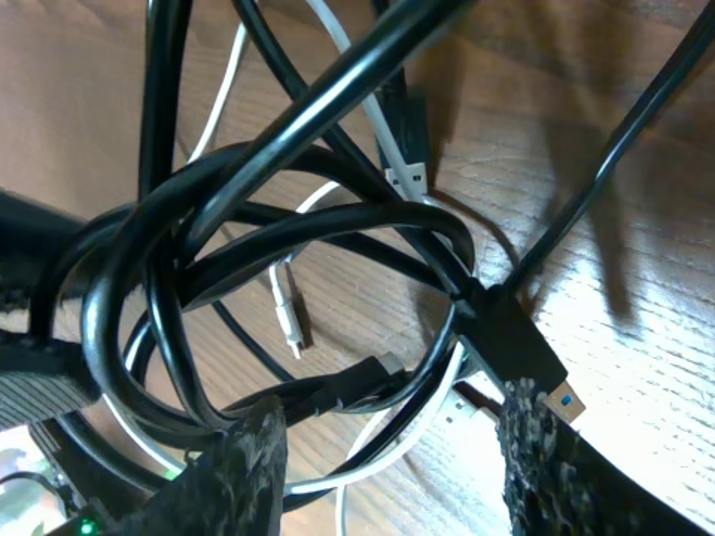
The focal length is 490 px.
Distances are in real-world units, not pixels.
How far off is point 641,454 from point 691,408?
0.067 ft

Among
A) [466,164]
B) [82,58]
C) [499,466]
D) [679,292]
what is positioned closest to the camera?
[679,292]

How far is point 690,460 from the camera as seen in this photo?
0.387ft

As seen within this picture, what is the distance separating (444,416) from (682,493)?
0.073m

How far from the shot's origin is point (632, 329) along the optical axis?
12.0 centimetres

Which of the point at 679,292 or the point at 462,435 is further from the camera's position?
the point at 462,435

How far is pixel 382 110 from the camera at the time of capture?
0.471 ft

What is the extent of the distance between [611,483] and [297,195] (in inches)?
5.97

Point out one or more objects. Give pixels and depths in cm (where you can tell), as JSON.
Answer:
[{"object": "blue insert", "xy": [569, 399], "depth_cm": 13.1}, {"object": "black coil", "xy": [207, 224], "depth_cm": 8.4}, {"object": "white cord", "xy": [416, 431]}]

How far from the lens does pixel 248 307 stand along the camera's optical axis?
0.234 m

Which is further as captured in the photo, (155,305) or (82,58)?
(82,58)

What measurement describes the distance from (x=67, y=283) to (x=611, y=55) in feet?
0.432

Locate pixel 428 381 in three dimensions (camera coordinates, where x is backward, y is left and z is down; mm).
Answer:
(-140, -21, 33)

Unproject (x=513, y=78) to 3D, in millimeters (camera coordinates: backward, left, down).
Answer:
(-123, -41, -50)

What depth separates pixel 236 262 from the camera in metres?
0.092

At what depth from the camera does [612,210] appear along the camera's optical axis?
116 mm

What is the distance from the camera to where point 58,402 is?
0.309ft

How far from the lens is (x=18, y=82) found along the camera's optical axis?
355 millimetres
